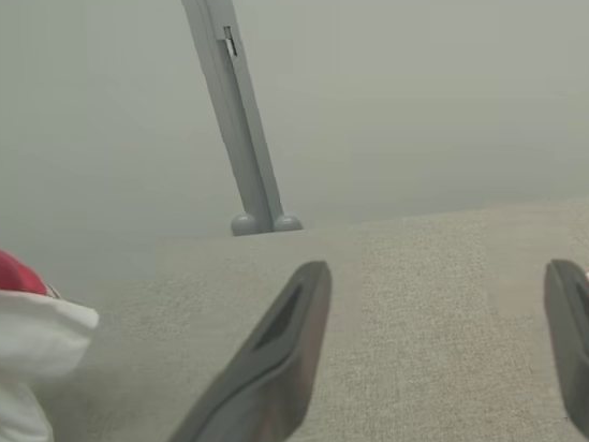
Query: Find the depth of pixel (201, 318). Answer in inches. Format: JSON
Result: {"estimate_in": 14.7}
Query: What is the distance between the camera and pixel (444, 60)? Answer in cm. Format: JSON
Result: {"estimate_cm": 64.7}
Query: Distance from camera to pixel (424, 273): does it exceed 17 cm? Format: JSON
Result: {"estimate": true}
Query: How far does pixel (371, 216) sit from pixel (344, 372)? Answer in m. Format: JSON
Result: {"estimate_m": 0.492}
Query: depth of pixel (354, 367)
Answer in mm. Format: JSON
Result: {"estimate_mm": 297}
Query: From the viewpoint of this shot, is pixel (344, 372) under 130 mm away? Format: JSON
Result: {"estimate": false}
